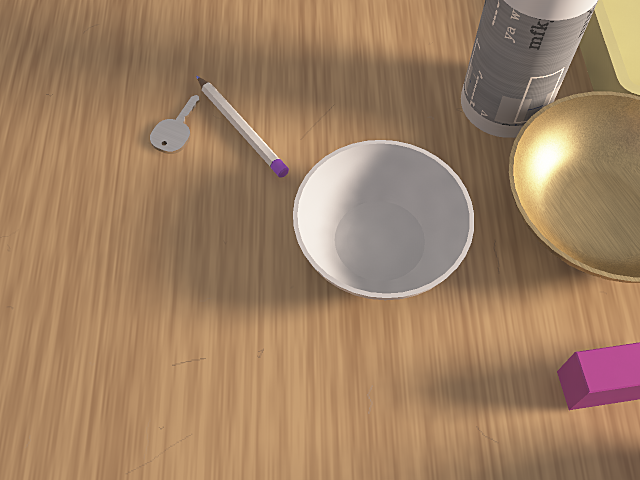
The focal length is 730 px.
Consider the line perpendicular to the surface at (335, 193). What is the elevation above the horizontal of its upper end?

42°

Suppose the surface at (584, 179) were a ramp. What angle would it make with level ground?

0°

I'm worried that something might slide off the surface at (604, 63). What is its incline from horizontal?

90°

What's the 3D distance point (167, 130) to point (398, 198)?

0.182 m

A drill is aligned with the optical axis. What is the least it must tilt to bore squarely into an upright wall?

62°

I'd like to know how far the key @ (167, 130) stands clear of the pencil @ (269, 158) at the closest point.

0.005 m

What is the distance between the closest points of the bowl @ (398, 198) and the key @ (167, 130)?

0.111 m

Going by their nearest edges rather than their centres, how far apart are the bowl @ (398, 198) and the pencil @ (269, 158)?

0.037 m

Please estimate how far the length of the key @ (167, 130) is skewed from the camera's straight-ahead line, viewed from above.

26°

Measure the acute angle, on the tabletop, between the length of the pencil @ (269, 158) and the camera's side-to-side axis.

52°

